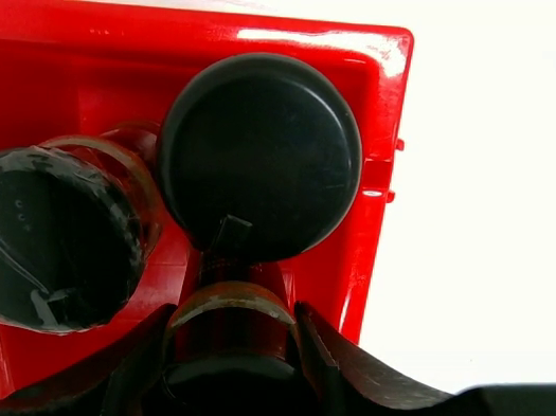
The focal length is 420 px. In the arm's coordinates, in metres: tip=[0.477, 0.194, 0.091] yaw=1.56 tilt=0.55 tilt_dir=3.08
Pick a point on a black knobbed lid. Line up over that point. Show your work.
Black knobbed lid: at (41, 246)
Spot straight below the gripper: (237, 311)
Offset right in the image ~ -0.038 m
Offset up in the image ~ 0.042 m
Image right, in the arm's axes = (cos(yaw), sin(yaw)) = (cos(1.56), sin(1.56)) = (0.011, 1.000)
Image up, in the arm's axes = (-sin(yaw), cos(yaw)) = (-1.000, 0.011)
Move = offset right * image right + offset up * image up = -0.038 * (0.011, 1.000) + 0.042 * (-1.000, 0.011) = (-0.042, -0.038) m
Target = tip + move = (0.477, 0.194) + (-0.042, -0.038) = (0.435, 0.156) m
Distance to move = sqrt((-0.042)**2 + (-0.038)**2) = 0.057 m
Already lined up (within 0.02 m)? 0.057 >= 0.02, so no
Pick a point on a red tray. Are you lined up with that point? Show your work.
Red tray: at (15, 73)
Spot straight below the gripper: (237, 311)
Offset right in the image ~ -0.059 m
Offset up in the image ~ 0.077 m
Image right, in the arm's axes = (cos(yaw), sin(yaw)) = (cos(1.56), sin(1.56)) = (0.011, 1.000)
Image up, in the arm's axes = (-sin(yaw), cos(yaw)) = (-1.000, 0.011)
Move = offset right * image right + offset up * image up = -0.059 * (0.011, 1.000) + 0.077 * (-1.000, 0.011) = (-0.078, -0.058) m
Target = tip + move = (0.477, 0.194) + (-0.078, -0.058) = (0.399, 0.136) m
Distance to move = sqrt((-0.078)**2 + (-0.058)**2) = 0.097 m
Lined up (within 0.02 m)? 0.097 >= 0.02, so no
